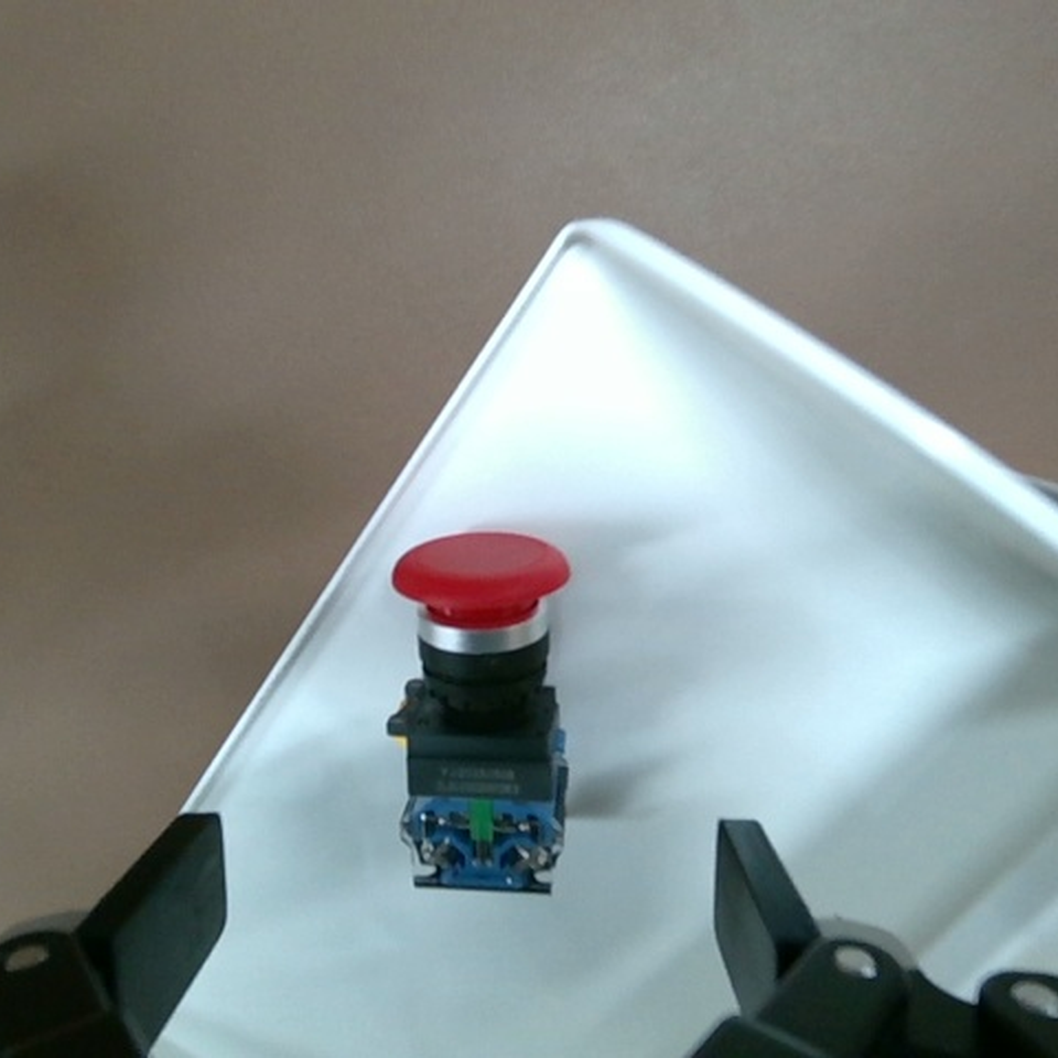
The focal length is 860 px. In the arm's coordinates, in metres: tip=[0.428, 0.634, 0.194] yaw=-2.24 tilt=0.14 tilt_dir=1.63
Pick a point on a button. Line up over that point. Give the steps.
Button: at (479, 686)
Going straight down, the gripper lands at: (498, 771)
Error right in the picture ≈ -0.002 m
Error up in the picture ≈ 0.022 m
Picture right, in the arm's axes = (cos(yaw), sin(yaw)) = (cos(-2.24), sin(-2.24)) = (-0.620, -0.784)
Picture up, in the arm's axes = (-sin(yaw), cos(yaw)) = (0.784, -0.620)
Move = error right · picture right + error up · picture up = -0.002 · (-0.620, -0.784) + 0.022 · (0.784, -0.620) = (0.018, -0.012) m
New position = tip + move = (0.428, 0.634) + (0.018, -0.012) = (0.446, 0.622) m
Length of the move = √(0.018² + (-0.012)²) = 0.022 m
Lined up already (within 0.02 m)? 0.022 ≥ 0.02, so no
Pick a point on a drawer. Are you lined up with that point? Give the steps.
Drawer: at (772, 664)
Going straight down, the gripper lands at: (498, 771)
Error right in the picture ≈ 0.067 m
Error up in the picture ≈ 0.012 m
Picture right, in the arm's axes = (cos(yaw), sin(yaw)) = (cos(-2.24), sin(-2.24)) = (-0.620, -0.784)
Picture up, in the arm's axes = (-sin(yaw), cos(yaw)) = (0.784, -0.620)
Move = error right · picture right + error up · picture up = 0.067 · (-0.620, -0.784) + 0.012 · (0.784, -0.620) = (-0.032, -0.060) m
New position = tip + move = (0.428, 0.634) + (-0.032, -0.060) = (0.396, 0.574) m
Length of the move = √((-0.032)² + (-0.060)²) = 0.068 m
Lined up (within 0.02 m)? 0.068 ≥ 0.02, so no
